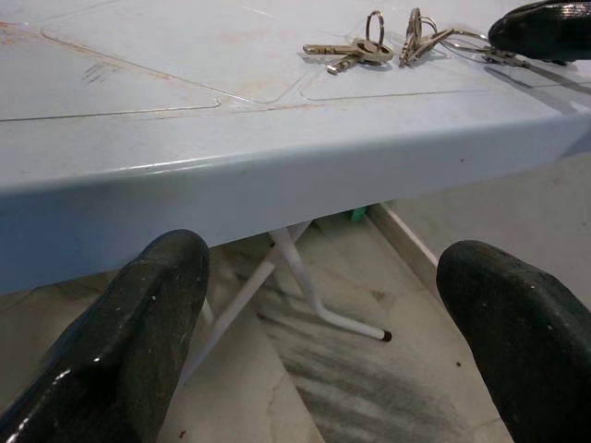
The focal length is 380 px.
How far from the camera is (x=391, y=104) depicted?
0.594 ft

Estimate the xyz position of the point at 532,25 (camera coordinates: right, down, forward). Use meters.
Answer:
(0.152, -0.129, 0.245)

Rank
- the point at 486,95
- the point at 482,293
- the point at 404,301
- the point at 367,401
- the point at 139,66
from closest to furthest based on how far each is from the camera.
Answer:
the point at 482,293 → the point at 139,66 → the point at 486,95 → the point at 367,401 → the point at 404,301

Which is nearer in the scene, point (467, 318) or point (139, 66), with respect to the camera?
point (467, 318)

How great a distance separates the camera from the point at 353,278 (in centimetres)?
105.8

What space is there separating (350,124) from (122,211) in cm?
9.6

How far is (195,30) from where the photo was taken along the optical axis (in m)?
0.192

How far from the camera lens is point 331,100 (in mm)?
171

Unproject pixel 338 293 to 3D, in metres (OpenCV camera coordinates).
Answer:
(0.103, 0.193, 1.012)

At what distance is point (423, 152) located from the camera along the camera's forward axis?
181mm

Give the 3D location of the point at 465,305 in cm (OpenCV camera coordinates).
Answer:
(4.0, 2.0, 9.0)

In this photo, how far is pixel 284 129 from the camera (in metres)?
0.145

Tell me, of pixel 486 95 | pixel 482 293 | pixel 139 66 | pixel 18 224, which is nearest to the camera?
pixel 482 293

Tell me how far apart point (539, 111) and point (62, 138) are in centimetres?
24.8

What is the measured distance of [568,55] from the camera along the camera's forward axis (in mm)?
247

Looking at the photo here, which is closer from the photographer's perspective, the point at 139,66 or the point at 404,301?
the point at 139,66

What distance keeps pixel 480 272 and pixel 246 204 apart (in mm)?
87

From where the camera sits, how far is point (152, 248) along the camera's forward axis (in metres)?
0.085

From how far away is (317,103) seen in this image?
165 millimetres

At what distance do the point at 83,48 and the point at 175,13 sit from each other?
0.217 feet

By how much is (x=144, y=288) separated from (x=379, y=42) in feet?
0.703

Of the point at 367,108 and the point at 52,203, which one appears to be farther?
the point at 367,108

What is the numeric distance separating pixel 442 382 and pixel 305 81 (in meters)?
0.923
